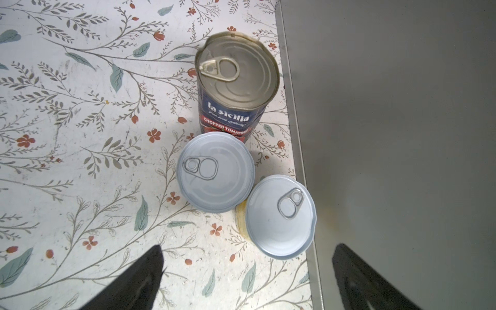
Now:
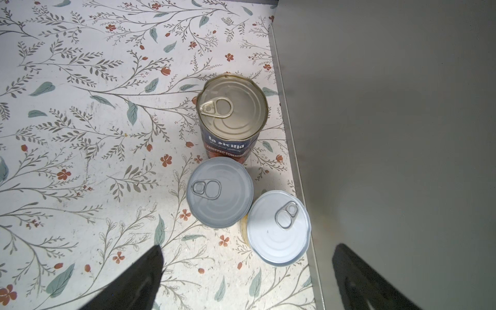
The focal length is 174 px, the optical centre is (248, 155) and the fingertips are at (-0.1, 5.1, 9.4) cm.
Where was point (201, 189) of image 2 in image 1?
[194, 166]
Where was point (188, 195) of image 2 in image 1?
[179, 174]
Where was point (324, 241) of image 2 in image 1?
[325, 236]
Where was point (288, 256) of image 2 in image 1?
[290, 248]
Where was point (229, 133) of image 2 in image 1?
[233, 100]
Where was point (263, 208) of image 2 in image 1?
[265, 193]
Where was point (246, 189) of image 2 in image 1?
[246, 171]
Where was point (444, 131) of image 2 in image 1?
out of view
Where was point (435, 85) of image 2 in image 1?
out of view
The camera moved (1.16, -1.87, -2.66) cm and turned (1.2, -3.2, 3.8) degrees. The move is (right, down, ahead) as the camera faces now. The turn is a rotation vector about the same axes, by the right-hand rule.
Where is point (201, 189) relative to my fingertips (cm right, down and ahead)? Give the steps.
In image 1: (194, 166)
Lens distortion: small, but non-square pixels can throw off triangulation
Estimated depth ~ 19.5 cm
Right of the camera ~ -5.2 cm
Down from the camera ~ 3.6 cm
Offset = (right, down, depth) - fingertips = (-5.2, 3.6, 19.5) - (-0.1, 5.1, 9.4) = (-5.1, -1.5, 10.1) cm
Is that point where the fingertips would close? no
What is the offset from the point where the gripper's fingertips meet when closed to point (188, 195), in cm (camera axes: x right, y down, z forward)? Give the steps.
In image 1: (179, 174)
Lens distortion: small, but non-square pixels can throw off triangulation
Estimated depth ~ 19.0 cm
Right of the camera ~ -6.5 cm
Down from the camera ~ 4.2 cm
Offset = (right, down, depth) - fingertips = (-6.5, 4.2, 19.0) - (-0.1, 5.1, 9.4) = (-6.4, -0.9, 9.6) cm
Is that point where the fingertips would close? no
